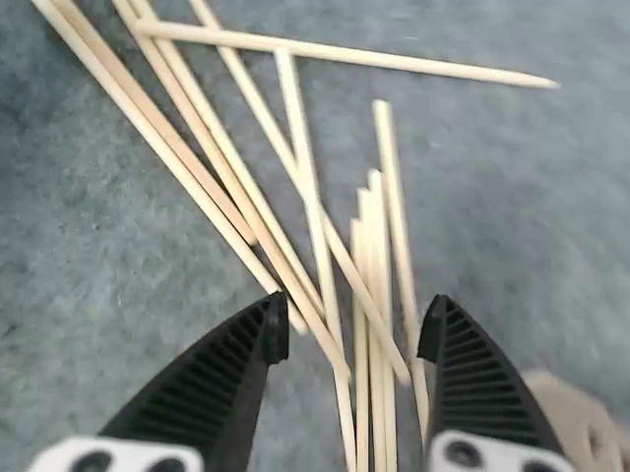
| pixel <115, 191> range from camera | 0.178 m |
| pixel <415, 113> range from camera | 0.212 m |
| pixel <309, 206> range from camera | 0.196 m |
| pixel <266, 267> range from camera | 0.195 m |
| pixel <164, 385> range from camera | 0.090 m |
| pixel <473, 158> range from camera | 0.220 m |
